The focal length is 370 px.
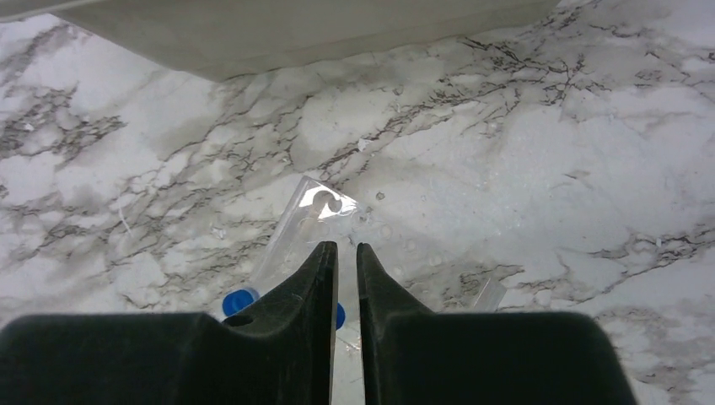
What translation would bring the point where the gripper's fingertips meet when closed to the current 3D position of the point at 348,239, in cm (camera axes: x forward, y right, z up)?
(9.9, -0.2, -0.4)

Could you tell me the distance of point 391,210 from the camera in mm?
244

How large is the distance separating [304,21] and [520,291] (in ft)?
0.66

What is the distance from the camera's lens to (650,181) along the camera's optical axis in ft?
0.71

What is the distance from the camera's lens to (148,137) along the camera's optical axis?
27.8 cm

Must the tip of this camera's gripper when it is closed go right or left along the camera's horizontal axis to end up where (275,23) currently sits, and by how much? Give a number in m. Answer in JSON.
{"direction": "left", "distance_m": 0.037}

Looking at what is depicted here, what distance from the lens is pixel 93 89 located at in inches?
11.37

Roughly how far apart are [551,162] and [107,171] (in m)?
0.32

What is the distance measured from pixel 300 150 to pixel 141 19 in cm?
11.9

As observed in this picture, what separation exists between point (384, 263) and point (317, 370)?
155mm

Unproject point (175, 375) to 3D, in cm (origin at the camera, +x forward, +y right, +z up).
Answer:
(3.1, -1.6, -1.5)

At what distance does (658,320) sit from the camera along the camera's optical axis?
21.5 centimetres

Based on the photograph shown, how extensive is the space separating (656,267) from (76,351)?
0.27 metres

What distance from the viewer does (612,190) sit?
22.1cm

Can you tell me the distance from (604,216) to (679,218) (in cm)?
4.0

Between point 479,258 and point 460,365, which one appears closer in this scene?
point 460,365

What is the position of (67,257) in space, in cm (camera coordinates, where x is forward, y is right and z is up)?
(28.8, -23.2, -4.2)

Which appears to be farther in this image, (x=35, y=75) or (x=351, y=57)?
(x=35, y=75)

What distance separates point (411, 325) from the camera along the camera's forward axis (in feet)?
0.11

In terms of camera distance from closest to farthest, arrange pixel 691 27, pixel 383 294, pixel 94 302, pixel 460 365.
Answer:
pixel 460 365 → pixel 383 294 → pixel 691 27 → pixel 94 302

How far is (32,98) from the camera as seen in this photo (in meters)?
0.30

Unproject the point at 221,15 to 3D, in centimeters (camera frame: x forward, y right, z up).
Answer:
(16.7, -6.4, 8.7)

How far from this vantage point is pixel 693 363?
0.21 meters

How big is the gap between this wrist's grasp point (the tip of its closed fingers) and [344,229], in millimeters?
100

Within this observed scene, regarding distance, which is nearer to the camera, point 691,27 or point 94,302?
point 691,27

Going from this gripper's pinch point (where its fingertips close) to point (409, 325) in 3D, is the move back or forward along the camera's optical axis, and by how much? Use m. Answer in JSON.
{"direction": "back", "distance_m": 0.116}

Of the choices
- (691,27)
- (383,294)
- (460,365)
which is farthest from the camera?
(691,27)
